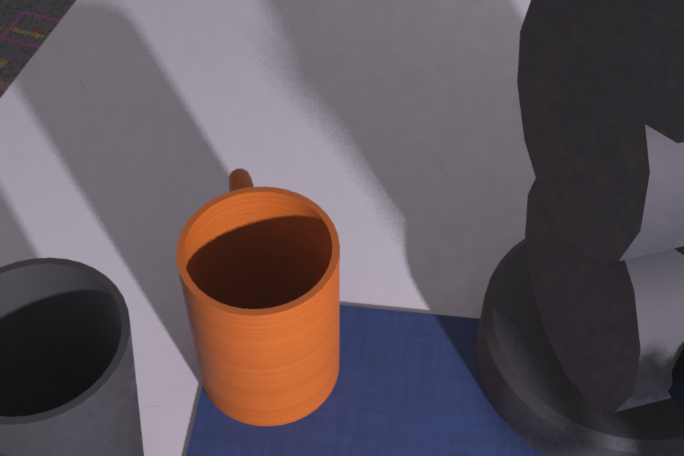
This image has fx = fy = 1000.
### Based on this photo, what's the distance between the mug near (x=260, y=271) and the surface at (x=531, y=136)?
approximately 6.1 inches

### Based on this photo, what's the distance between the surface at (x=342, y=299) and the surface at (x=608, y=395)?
approximately 6.5 inches

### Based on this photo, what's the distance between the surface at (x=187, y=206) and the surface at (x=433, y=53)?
approximately 7.4 inches

